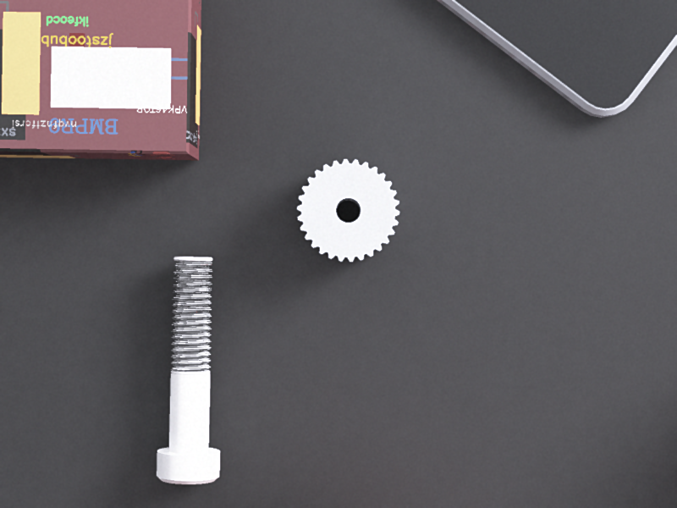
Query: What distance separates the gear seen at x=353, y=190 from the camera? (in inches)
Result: Roughly 15.5 inches from the viewpoint.
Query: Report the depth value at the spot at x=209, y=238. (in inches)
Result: The depth is 16.3 inches.
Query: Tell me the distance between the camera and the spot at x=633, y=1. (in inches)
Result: Close to 16.0 inches.
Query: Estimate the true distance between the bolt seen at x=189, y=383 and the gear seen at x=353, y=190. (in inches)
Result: 2.9 inches or so.
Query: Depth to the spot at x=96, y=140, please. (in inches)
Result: That's 15.2 inches.
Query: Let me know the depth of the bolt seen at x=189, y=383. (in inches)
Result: 15.8 inches or so.
